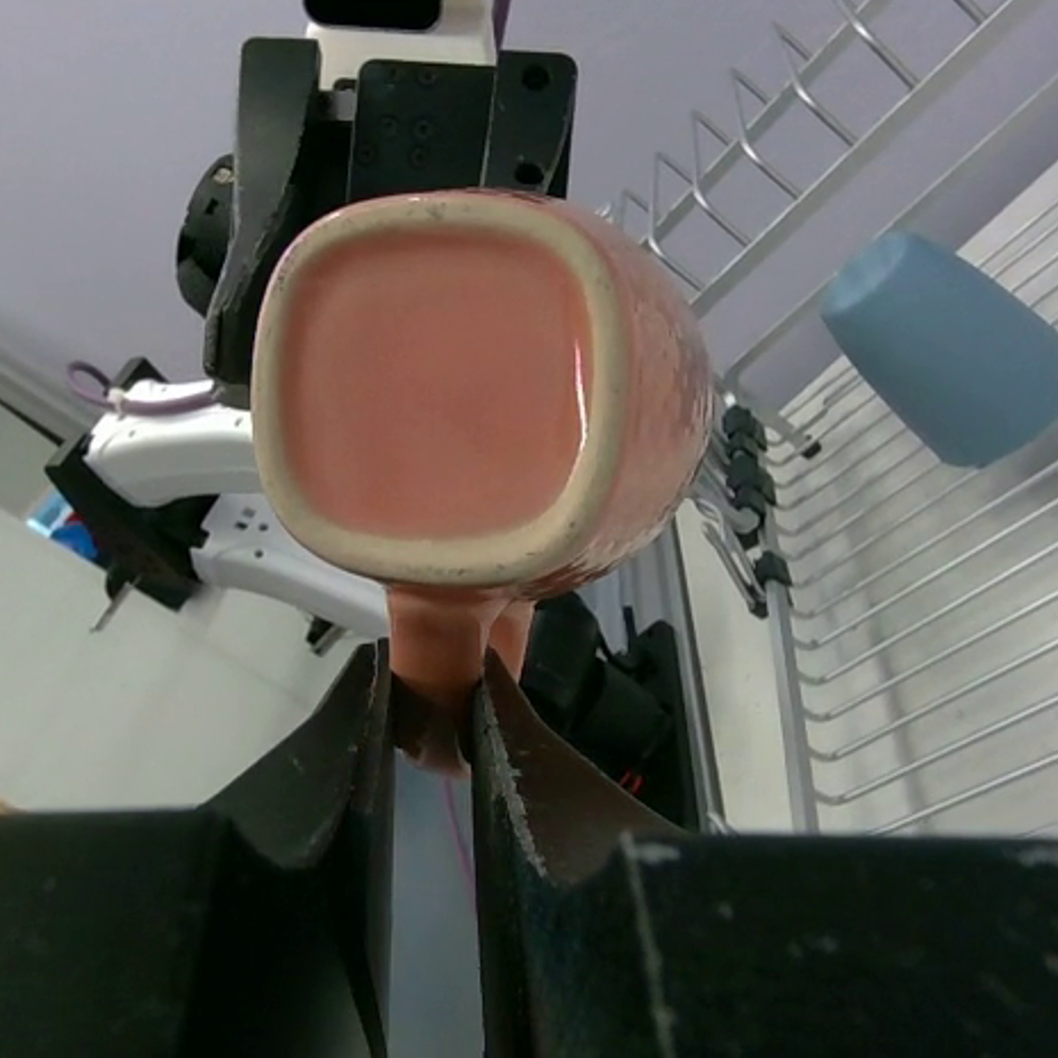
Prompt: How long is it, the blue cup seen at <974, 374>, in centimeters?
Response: 11.7

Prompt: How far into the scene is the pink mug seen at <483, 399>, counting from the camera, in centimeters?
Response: 10.1

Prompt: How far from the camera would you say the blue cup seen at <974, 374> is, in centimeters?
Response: 40.8

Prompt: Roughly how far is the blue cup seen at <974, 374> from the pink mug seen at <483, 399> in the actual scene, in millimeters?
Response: 395

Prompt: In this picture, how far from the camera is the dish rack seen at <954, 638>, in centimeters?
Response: 45.3

